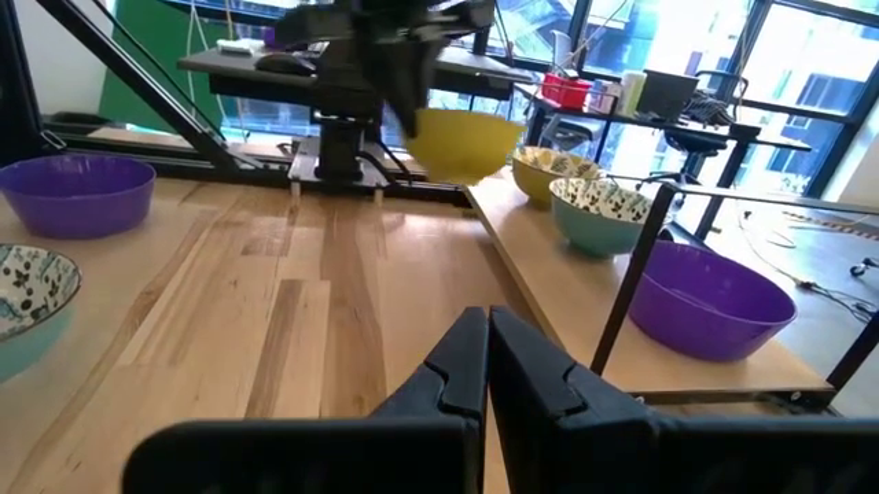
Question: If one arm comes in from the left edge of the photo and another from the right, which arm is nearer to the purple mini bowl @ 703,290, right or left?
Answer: right

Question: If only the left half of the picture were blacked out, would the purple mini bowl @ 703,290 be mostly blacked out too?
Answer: no

